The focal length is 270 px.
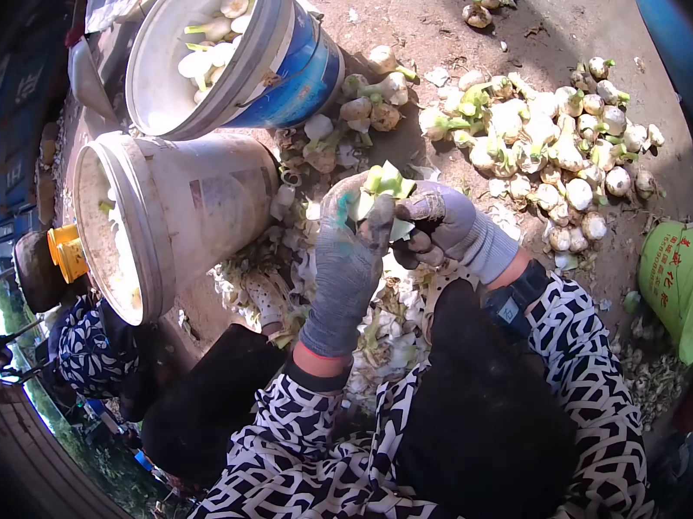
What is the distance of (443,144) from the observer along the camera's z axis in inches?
16.80

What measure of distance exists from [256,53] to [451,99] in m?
0.331

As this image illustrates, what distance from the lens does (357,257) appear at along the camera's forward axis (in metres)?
0.226

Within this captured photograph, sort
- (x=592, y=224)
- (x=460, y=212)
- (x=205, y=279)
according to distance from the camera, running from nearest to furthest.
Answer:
(x=460, y=212) < (x=592, y=224) < (x=205, y=279)

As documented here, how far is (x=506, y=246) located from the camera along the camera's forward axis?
0.829 feet

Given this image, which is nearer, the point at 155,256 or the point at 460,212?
the point at 460,212

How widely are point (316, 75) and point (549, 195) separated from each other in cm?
43.9

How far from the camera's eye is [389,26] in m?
0.369

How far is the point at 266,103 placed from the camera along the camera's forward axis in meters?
0.304

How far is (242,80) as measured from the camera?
0.215m

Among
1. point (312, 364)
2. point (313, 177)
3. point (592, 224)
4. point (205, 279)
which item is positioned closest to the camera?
point (312, 364)

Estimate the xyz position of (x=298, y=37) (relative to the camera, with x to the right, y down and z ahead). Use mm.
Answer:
(-65, -285, 251)

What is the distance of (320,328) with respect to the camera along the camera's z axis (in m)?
0.251

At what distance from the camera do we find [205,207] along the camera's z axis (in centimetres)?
35.5

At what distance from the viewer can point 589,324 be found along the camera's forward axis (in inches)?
8.04

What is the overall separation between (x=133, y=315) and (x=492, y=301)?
52.0cm

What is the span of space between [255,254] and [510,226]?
0.553m

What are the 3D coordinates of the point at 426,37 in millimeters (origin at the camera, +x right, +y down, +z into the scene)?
(148, -420, 358)

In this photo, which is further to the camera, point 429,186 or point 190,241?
point 190,241

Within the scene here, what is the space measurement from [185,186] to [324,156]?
24.5 centimetres

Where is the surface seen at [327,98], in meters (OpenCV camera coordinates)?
(-0.037, -0.292, 0.423)

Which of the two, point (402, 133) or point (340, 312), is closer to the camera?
point (340, 312)

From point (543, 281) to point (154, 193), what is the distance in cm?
46.9
